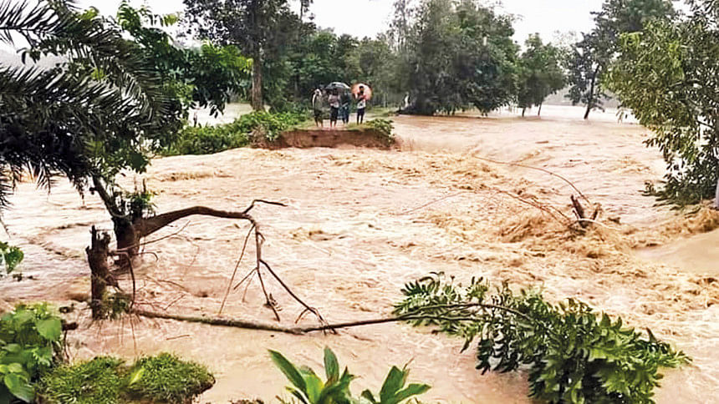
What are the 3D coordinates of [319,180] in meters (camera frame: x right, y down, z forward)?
(-0.85, -0.46, 12.98)

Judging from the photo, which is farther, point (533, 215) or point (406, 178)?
point (406, 178)

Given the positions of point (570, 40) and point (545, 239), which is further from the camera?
point (570, 40)

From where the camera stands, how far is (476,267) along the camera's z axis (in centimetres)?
679

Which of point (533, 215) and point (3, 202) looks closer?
point (3, 202)

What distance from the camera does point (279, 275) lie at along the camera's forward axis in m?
6.38

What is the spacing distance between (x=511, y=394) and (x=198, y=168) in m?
11.8

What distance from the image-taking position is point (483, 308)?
4086mm

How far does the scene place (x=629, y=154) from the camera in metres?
15.1

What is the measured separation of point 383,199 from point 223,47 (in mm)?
5463

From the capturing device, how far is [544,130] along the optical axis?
2141 cm

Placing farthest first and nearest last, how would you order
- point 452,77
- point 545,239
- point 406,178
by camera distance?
point 452,77 > point 406,178 > point 545,239

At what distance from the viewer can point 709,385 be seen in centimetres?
394

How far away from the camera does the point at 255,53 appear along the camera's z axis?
2345cm

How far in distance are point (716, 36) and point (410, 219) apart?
190 inches

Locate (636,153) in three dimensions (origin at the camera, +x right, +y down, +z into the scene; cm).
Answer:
(701, -124, 1530)

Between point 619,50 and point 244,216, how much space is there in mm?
6898

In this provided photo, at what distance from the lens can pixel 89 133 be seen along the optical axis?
4312 millimetres

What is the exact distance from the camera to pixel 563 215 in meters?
8.45

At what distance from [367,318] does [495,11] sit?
2720 cm

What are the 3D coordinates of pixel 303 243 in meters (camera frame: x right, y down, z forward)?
(-0.71, 0.53, 7.76)

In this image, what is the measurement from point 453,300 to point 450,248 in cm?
295

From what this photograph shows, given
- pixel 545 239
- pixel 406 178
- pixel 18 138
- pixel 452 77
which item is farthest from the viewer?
pixel 452 77
